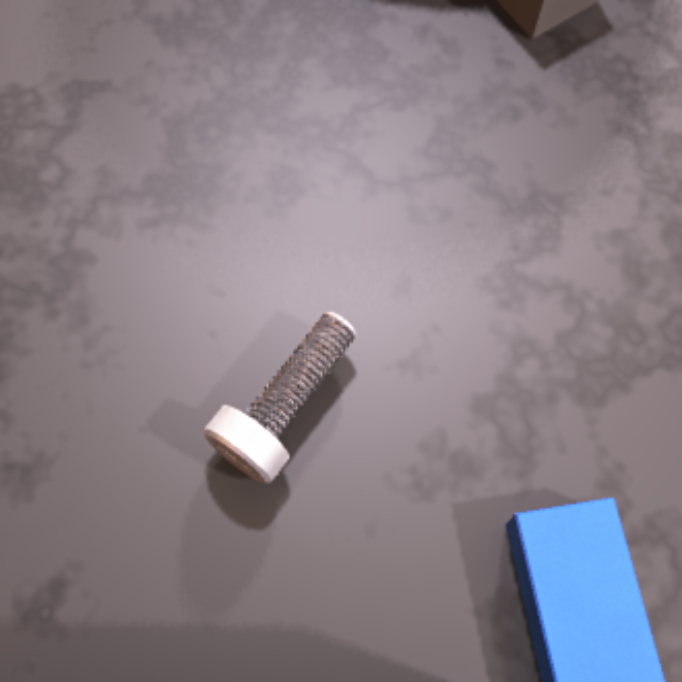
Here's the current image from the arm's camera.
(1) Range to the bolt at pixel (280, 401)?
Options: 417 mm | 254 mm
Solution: 254 mm
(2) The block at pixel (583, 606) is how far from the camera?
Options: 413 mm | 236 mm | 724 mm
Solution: 236 mm
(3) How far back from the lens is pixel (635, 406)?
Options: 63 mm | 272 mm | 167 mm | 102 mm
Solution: 272 mm
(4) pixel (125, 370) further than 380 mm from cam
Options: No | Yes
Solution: No
